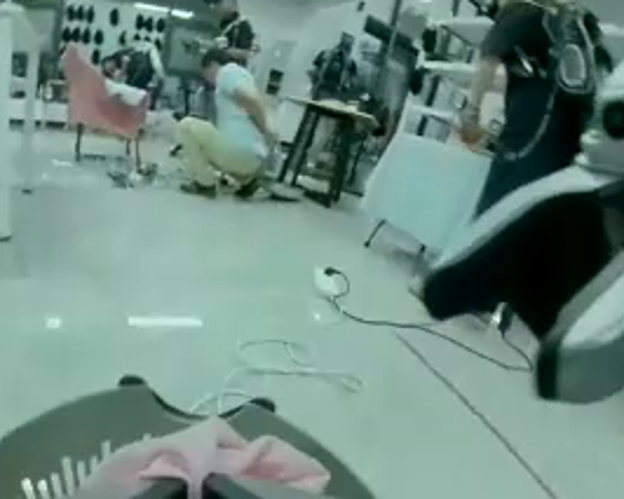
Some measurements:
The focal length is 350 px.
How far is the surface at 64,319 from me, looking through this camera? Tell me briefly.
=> The surface at 64,319 sits about 70.3 cm away.
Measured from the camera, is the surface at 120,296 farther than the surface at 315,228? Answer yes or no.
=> no
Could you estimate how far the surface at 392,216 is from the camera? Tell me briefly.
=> Somewhere near 200.6 cm.
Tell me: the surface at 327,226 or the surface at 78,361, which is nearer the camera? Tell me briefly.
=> The surface at 78,361 is closer to the camera.
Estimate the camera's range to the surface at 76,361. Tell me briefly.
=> The camera is 60.0 cm from the surface at 76,361.
